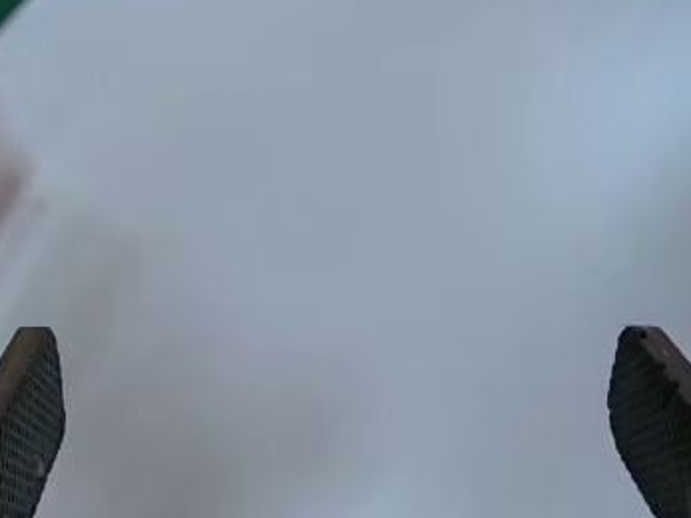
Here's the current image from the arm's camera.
Prompt: what depth is the spot at pixel 550,140 at
I need it in m.
Response: 0.468

Prompt: What's the range from the camera to the spot at pixel 377,52? I need it in m.
Response: 0.467

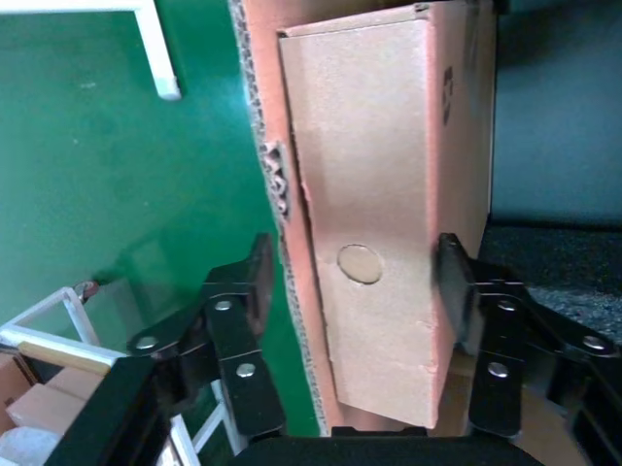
Prompt: what depth is the spot at pixel 48,342 at
I need it in m.
Response: 1.155

Prompt: What's the range from the camera to the spot at pixel 72,280? I need it in m.
Response: 1.537

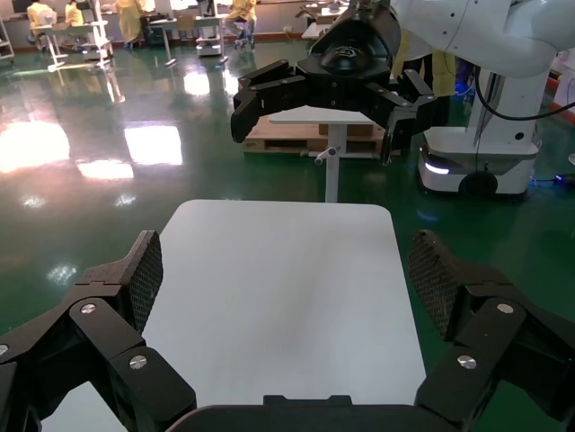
Prompt: what depth is the spot at pixel 297,383 at
I need it in m.
Response: 0.560

Prompt: What's the range from the camera to the spot at pixel 384,370? I need it in m.
Response: 0.586

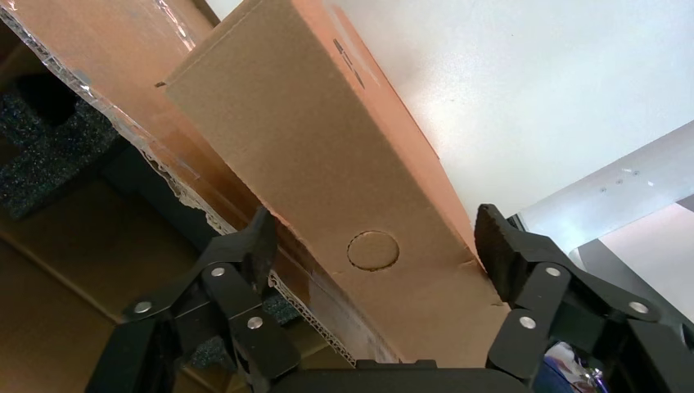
Prompt: what depth is the spot at pixel 17,103 at
I need it in m.
Response: 0.286

Prompt: What's the range from the camera to the spot at pixel 39,106? I need it in m.
Response: 0.293

